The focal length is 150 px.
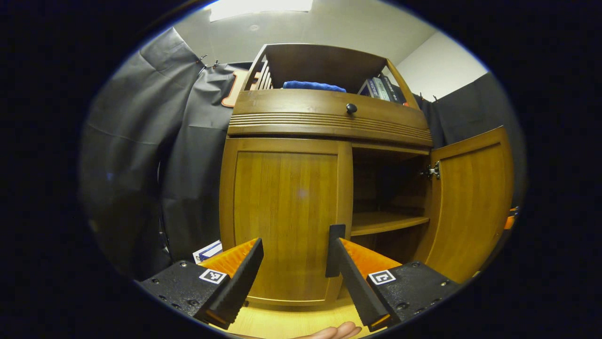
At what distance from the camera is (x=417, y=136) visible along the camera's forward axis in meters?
0.290

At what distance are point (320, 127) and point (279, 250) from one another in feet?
0.915

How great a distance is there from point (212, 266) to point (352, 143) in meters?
0.311

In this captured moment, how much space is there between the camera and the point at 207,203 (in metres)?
0.523

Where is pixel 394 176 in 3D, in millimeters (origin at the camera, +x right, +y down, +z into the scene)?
(352, 22, 482)

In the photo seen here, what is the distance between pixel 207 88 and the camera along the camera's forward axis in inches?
21.87

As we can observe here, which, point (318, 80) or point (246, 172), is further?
point (318, 80)

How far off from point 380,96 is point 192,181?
0.814 m

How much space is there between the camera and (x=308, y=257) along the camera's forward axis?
24.6 centimetres

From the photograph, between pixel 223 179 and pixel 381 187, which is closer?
pixel 223 179

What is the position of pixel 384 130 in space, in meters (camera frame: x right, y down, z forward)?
(0.188, -0.105, 0.289)

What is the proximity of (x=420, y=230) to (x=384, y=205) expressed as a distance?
0.247 metres

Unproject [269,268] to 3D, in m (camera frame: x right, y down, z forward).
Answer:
(-0.061, 0.219, 0.237)

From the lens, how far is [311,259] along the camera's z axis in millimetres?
245

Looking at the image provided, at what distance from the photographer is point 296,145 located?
0.895ft

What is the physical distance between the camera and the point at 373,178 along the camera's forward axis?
60.2cm

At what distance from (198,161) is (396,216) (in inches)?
29.44

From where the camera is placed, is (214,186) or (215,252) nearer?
(215,252)

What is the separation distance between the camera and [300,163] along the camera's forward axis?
269 millimetres

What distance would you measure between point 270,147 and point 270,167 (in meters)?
0.043

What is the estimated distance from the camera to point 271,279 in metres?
0.233
